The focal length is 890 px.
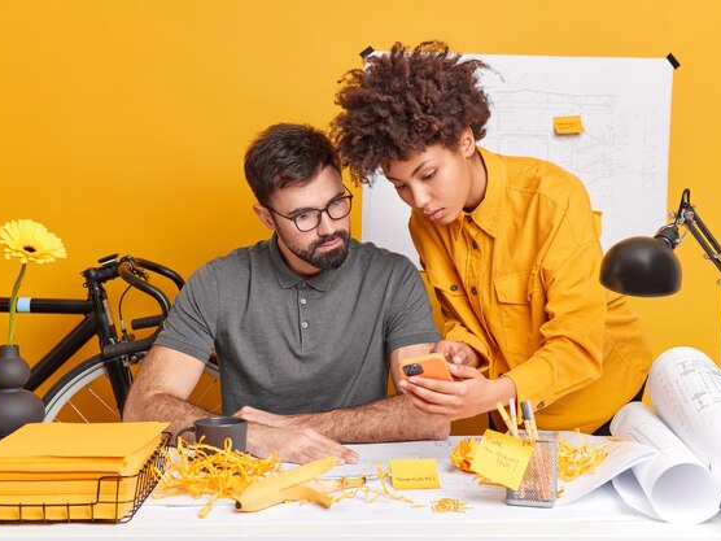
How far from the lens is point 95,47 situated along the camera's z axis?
118 inches

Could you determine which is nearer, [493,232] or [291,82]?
[493,232]

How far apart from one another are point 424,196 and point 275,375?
637 mm

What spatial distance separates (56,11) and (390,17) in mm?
1115

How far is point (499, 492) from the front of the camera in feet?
4.89

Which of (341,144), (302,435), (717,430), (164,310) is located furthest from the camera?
(164,310)

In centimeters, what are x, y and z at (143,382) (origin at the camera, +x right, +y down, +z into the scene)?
(-53, 27, 217)

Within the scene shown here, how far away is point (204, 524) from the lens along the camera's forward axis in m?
1.32

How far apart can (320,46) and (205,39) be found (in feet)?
1.27

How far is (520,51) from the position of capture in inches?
117

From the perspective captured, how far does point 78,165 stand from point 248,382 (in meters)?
1.18

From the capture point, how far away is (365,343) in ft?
7.57

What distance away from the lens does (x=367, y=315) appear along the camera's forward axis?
2.31 m

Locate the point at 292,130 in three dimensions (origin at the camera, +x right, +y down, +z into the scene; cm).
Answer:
(-17, -35, 226)

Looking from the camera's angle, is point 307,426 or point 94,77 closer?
point 307,426

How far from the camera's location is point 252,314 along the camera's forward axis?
230 cm

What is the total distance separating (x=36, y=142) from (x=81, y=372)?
0.80 meters

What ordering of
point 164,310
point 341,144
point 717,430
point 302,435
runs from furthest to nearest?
point 164,310 > point 341,144 > point 302,435 > point 717,430

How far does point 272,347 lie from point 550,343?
2.38 ft

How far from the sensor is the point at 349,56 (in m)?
2.98

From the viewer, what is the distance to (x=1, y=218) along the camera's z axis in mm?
3055

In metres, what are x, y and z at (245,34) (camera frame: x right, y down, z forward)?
(-0.38, -0.79, 2.98)

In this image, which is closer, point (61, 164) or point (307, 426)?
point (307, 426)
